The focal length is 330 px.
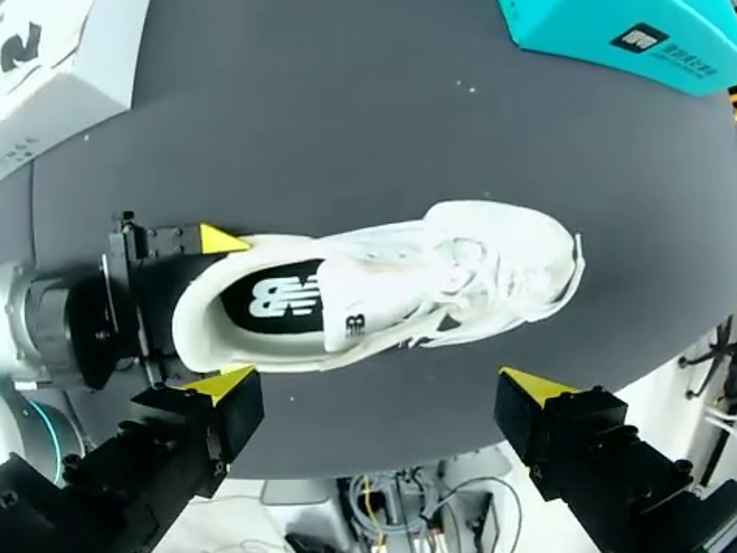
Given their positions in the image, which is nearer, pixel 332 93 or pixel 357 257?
pixel 357 257

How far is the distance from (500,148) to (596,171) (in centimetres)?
12.0

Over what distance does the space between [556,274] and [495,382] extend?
0.130 m

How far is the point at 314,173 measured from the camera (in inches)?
10.02

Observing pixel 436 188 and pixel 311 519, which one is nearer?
pixel 436 188

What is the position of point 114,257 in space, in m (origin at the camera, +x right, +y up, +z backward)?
(-0.176, 0.010, -0.177)

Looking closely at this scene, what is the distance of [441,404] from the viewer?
0.941 feet

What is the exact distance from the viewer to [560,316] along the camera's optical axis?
0.285 meters

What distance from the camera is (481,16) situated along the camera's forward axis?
241 mm

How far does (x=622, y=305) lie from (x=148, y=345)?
46.6 cm

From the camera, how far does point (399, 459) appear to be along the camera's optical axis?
0.959 feet

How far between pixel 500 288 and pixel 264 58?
273mm

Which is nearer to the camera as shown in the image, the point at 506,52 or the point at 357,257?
the point at 357,257

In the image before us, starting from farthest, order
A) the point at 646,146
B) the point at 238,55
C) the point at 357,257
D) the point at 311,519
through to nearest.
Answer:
the point at 311,519 → the point at 646,146 → the point at 238,55 → the point at 357,257

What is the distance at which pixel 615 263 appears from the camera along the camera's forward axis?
0.926 ft

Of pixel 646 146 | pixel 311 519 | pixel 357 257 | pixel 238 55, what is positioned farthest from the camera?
pixel 311 519

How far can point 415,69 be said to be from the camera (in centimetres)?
24.7

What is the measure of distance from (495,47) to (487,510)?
1065 millimetres

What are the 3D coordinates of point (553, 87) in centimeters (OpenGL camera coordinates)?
(18.7, 19.0, -25.5)

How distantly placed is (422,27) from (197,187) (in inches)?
9.96

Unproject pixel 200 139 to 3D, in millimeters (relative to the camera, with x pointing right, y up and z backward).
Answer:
(-149, 118, -244)

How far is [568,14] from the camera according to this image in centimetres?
17.3

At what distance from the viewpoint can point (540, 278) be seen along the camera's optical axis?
0.672ft
